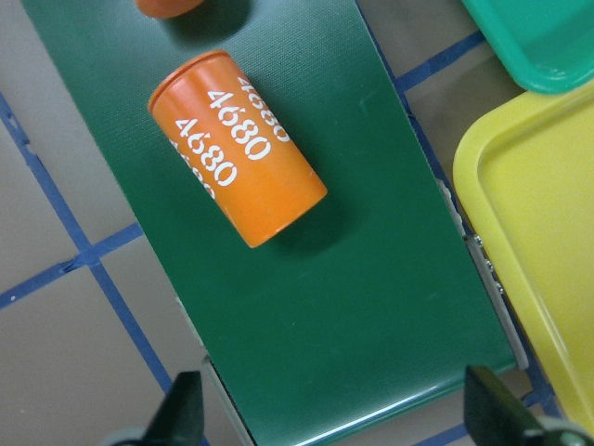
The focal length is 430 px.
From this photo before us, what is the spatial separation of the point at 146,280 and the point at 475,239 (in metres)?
0.218

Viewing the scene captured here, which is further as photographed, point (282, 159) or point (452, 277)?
point (452, 277)

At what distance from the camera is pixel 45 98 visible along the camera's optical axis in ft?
0.958

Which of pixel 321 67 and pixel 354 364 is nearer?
pixel 321 67

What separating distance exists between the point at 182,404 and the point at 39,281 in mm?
244

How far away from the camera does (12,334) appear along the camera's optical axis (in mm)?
318

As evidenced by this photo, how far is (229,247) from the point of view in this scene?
0.745 feet

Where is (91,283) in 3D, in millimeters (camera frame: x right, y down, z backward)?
(-148, 43, -309)

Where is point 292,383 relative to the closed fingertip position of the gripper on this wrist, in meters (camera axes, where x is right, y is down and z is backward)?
(-0.015, 0.030, -0.076)

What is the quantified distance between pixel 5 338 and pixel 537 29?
42.2 centimetres

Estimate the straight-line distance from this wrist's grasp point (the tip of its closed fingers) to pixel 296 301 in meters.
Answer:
0.072

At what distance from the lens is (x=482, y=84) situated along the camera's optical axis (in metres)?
0.275

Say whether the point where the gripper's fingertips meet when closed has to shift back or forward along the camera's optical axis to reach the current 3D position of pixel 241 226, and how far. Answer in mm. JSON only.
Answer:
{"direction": "forward", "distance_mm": 38}

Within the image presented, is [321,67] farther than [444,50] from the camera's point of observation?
No

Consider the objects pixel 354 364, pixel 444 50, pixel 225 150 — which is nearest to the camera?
pixel 225 150

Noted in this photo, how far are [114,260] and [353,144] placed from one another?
0.632 feet

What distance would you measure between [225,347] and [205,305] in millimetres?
26

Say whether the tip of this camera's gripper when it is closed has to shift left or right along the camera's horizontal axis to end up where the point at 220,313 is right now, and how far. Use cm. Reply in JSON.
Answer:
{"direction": "left", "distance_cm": 5.4}

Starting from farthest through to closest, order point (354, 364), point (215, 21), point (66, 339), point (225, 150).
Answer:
point (66, 339) → point (354, 364) → point (215, 21) → point (225, 150)

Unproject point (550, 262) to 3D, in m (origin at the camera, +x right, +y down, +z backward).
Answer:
(0.168, 0.026, -0.287)

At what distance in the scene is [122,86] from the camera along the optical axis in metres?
0.218

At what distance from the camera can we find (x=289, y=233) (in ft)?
0.735

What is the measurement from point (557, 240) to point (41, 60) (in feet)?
1.196

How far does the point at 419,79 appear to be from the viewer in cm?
27.7

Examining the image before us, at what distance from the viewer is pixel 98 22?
0.214 meters

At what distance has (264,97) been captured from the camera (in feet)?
0.706

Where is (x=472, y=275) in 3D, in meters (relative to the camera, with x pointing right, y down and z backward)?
(0.089, 0.027, -0.222)
